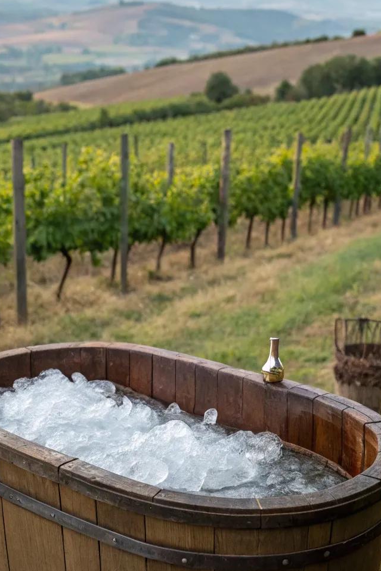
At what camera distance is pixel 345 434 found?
3.21 meters

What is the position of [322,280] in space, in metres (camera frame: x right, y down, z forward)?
(1.83, -0.07, 10.07)

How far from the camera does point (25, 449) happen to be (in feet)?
8.98

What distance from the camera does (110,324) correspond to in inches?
346

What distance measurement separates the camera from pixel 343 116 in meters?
45.0

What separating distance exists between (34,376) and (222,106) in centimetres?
4969

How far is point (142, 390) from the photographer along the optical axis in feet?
13.4

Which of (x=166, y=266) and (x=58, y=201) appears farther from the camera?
(x=166, y=266)

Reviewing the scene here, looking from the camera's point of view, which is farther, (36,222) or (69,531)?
(36,222)

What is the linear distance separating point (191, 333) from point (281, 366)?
4631 millimetres

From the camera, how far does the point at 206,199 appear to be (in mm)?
12920

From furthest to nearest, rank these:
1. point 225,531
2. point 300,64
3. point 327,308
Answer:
point 300,64
point 327,308
point 225,531

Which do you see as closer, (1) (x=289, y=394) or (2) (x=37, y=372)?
(1) (x=289, y=394)

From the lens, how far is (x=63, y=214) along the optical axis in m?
10.1

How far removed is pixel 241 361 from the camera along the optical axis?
6958mm

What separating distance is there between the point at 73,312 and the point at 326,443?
6.36 metres

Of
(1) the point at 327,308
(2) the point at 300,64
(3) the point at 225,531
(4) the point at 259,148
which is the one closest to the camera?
(3) the point at 225,531

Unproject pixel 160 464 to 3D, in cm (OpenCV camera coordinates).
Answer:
(-12, 74, 301)

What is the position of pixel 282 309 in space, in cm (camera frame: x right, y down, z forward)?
(112, 29, 889)

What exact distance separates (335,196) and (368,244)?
5078 mm

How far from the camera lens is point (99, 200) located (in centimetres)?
1067

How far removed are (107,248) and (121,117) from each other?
36.1m

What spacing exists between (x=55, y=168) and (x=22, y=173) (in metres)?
15.3
